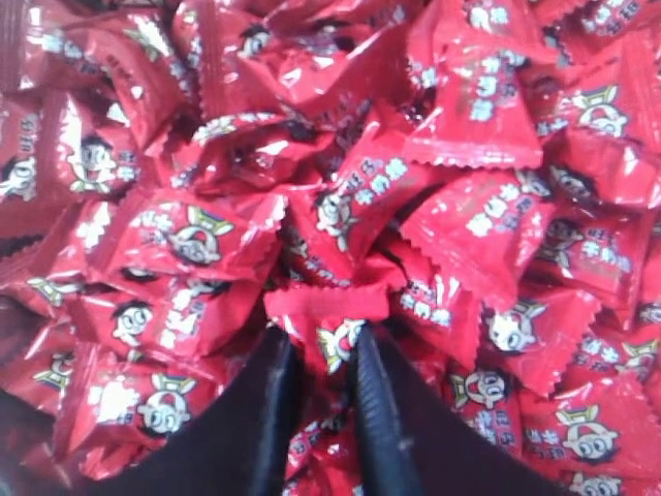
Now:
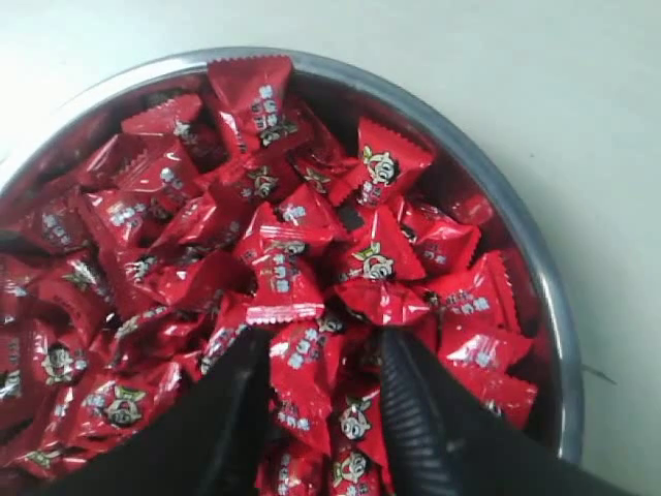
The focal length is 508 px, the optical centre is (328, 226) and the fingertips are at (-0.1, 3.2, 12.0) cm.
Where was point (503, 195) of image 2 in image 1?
out of view
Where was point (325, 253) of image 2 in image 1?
[534, 84]
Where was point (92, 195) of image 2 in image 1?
out of view
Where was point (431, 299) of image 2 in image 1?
out of view
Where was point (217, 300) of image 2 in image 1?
[359, 117]
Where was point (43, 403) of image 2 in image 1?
[62, 216]
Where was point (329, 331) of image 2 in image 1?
[536, 195]
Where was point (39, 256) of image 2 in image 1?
[84, 1]
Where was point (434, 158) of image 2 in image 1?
out of view
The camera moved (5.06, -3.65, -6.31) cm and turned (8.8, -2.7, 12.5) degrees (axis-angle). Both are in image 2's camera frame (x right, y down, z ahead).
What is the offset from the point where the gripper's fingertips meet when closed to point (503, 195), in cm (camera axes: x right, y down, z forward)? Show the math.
Same point in image 1: out of view, so can't triangulate
Estimated depth ≈ 16.9 cm
Right of the camera = (x − centre x) × depth ÷ focal length = (503 − 328) × 16.9 ÷ 508 = 5.8 cm
Down from the camera = (y − centre y) × depth ÷ focal length = (195 − 226) × 16.9 ÷ 508 = -1.0 cm
From the fingertips = (right, down, depth) − fingertips = (5.8, -1.0, 16.9) − (-0.1, 3.2, 12.0) = (5.9, -4.2, 4.9) cm
Between the fingers? no
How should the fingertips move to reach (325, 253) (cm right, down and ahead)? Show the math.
Same point in image 1: (534, 84)
Lens distortion: small
Corrected for the turn = (534, 84) rotated by (-8.8, 2.7, -12.5) degrees = (527, 120)
Parallax in x = 527 − 325 = 202 px
Pixels from centre = 527 − 328 = 199 px
Depth = (focal length × move right − pixels from centre × move ahead) ÷ parallax = (508 × 5.06 − 199 × (-6.31)) ÷ 202 = (2570.48 − (-1255.69)) ÷ 202 = 3826.17 ÷ 202 = 18.9 cm
Right of the camera = (x − centre x) × depth ÷ focal length = (325 − 328) × 18.9 ÷ 508 = -0.1 cm
Down from the camera = (y − centre y) × depth ÷ focal length = (253 − 226) × 18.9 ÷ 508 = 1.0 cm
From the fingertips = (right, down, depth) − fingertips = (-0.1, 1.0, 18.9) − (-0.1, 3.2, 12.0) = (0.0, -2.2, 6.9) cm
Between the fingers? no
